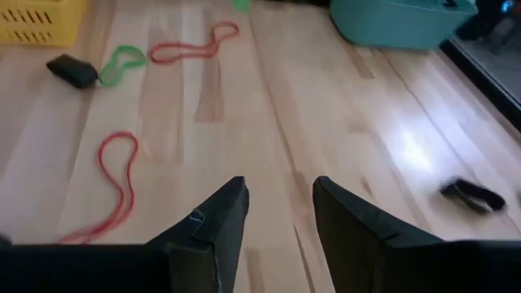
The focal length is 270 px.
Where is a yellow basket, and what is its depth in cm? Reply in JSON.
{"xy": [41, 23], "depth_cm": 26.4}
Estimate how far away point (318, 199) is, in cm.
9.7
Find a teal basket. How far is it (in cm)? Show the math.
Pixel: (400, 24)
Edge pixels: (335, 24), (461, 24)
Size in the image = 461 − 335 = 126 px
Real size ≈ 18.8 cm
Depth = focal length × real size / size in the image = 270 × 18.8 / 126 = 40.3 cm
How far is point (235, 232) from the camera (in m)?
0.080
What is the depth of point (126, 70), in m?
0.292
